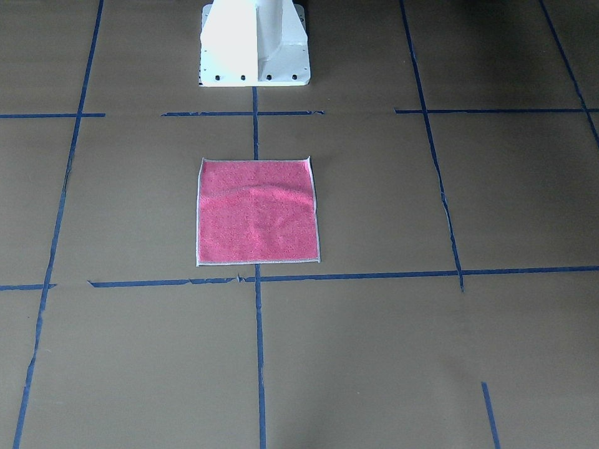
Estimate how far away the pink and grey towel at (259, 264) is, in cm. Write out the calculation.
Endpoints: (197, 266), (321, 261)
Physical size ≈ 24.3 cm
Size in pixels = √((321 − 197)² + (266 − 261)²) = 124 px
Focal length ≈ 430 px
Distance from the camera = focal length × physical size ÷ size in pixels = 430 × 24.3 ÷ 124 = 84.3 cm
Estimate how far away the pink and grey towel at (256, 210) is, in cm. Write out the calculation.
Endpoints: (197, 212), (316, 208)
Physical size ≈ 24.5 cm
Size in pixels = √((316 − 197)² + (212 − 208)²) = 119 px
Distance from the camera = focal length × physical size ÷ size in pixels = 430 × 24.5 ÷ 119 = 88.5 cm
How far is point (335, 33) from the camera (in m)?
1.115
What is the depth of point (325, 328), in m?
0.800
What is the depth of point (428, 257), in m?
0.871
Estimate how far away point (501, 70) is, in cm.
108.1
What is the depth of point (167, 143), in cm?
95.5
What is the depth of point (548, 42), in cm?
113.2
